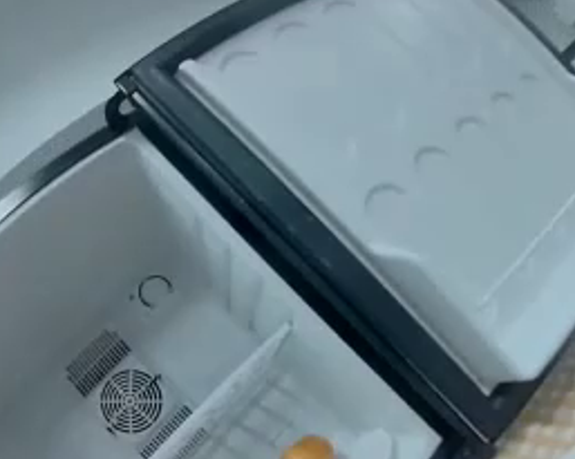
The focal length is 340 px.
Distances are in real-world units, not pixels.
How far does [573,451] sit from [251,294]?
1.028ft

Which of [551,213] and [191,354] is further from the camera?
[191,354]

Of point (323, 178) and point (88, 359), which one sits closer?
point (323, 178)

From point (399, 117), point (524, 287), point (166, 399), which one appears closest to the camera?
point (524, 287)

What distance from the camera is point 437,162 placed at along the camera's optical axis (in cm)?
27.9

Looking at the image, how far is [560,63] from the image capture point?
12.15 inches

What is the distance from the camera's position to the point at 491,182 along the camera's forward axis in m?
0.274

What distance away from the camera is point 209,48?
31.9cm

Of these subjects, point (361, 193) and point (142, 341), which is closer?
point (361, 193)

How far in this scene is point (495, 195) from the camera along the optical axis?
269 mm

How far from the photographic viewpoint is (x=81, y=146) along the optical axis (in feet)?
1.067

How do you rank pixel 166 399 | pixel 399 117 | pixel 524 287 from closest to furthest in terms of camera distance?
pixel 524 287 < pixel 399 117 < pixel 166 399

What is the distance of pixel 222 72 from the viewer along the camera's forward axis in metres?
0.309

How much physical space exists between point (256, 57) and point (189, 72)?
0.196 feet

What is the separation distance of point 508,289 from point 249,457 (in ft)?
1.268

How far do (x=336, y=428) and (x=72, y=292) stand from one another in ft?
1.272

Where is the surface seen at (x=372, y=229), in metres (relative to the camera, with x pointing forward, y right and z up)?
(0.257, 0.064, 0.002)

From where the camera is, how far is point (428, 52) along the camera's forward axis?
0.325 metres

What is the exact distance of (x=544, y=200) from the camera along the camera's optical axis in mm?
268

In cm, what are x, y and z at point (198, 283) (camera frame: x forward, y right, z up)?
(48.0, -12.6, -7.1)

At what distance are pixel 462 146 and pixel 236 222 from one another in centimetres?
20.7

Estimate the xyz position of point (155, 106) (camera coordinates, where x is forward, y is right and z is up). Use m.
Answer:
(0.299, -0.112, 0.106)

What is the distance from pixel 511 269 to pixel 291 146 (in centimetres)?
20.8
